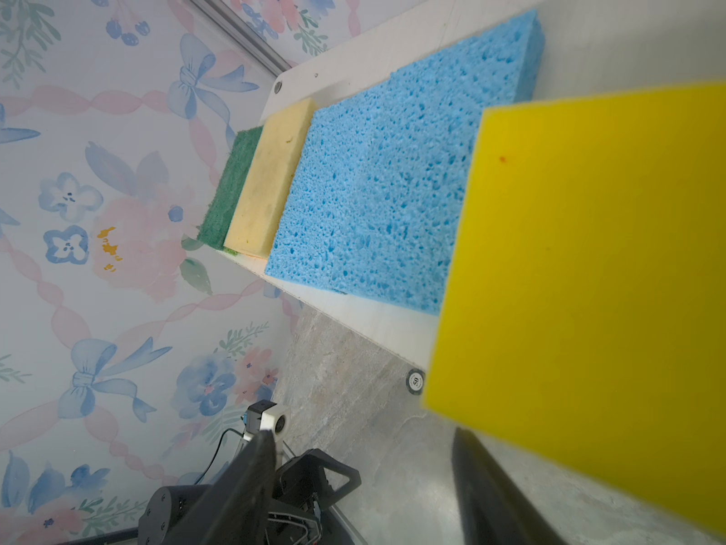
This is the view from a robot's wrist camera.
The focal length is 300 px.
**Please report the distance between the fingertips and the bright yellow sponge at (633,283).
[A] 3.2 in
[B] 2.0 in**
A

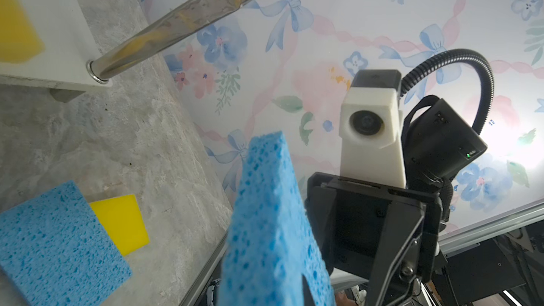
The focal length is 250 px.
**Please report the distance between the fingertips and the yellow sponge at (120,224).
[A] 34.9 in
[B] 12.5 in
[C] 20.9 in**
B

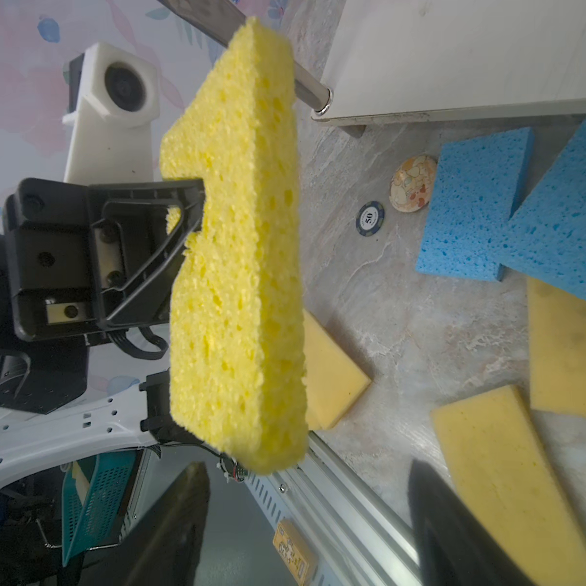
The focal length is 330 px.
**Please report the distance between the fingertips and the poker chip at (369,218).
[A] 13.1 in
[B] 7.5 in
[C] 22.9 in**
A

